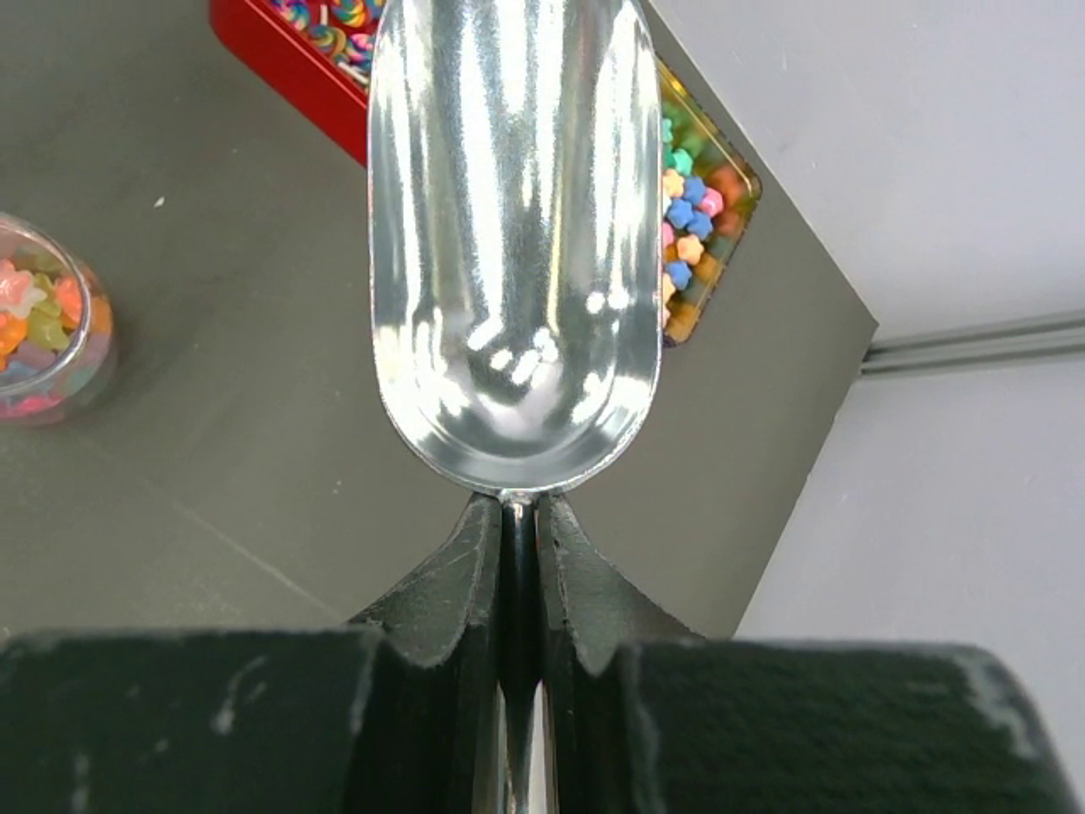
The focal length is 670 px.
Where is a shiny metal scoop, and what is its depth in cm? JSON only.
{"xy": [514, 109], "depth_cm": 12.2}
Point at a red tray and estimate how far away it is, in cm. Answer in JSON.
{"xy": [250, 26], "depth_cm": 35.4}
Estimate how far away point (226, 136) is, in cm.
37.4
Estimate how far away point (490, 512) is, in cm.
12.5
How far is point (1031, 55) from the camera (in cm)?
43.7
